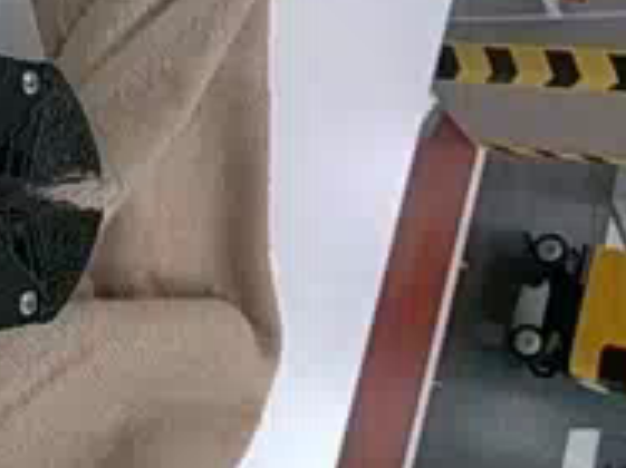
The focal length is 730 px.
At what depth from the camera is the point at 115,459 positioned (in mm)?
321

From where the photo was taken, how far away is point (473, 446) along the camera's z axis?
12.270 ft

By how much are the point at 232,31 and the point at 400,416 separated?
263.2 cm

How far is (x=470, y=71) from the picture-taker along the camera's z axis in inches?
88.68

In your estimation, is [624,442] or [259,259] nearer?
[259,259]

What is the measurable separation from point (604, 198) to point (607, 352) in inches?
98.92

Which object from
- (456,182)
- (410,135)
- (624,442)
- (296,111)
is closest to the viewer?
(296,111)

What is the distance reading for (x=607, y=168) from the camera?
5776 millimetres

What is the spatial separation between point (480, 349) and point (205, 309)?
344.9 cm

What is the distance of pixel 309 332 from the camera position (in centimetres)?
46.5

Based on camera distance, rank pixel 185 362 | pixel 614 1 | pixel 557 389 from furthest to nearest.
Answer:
1. pixel 557 389
2. pixel 614 1
3. pixel 185 362

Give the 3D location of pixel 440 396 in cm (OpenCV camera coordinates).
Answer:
(55.7, 70.2, 318.8)

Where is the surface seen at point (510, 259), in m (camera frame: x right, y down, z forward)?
(1.049, 0.130, 3.823)

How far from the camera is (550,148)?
2713 mm

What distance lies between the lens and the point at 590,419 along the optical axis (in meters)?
7.016

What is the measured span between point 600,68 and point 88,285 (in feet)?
6.634

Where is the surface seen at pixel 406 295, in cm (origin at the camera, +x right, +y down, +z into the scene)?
(34.7, 22.4, 267.4)

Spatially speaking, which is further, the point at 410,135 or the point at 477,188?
the point at 477,188

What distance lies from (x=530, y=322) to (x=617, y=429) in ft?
17.555

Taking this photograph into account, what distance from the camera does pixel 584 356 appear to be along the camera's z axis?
375.8 cm

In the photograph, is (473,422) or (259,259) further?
(473,422)

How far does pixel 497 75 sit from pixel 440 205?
0.725 meters

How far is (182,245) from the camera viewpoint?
13.30 inches
